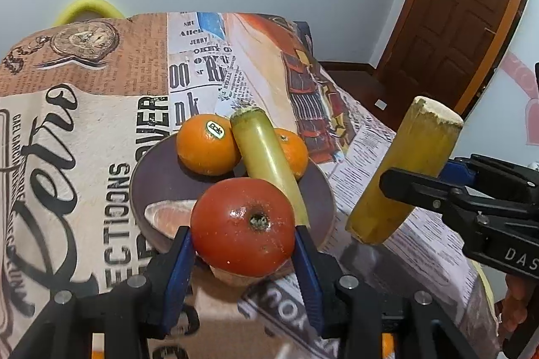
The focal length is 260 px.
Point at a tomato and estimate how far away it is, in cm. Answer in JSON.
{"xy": [242, 222], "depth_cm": 9.9}
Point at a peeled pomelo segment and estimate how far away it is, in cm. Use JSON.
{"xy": [170, 215], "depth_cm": 19.7}
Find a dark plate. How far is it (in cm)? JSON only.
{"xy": [160, 177], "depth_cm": 23.9}
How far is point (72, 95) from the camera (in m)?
0.27
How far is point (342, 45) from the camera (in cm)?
169.4
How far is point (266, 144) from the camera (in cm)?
21.6
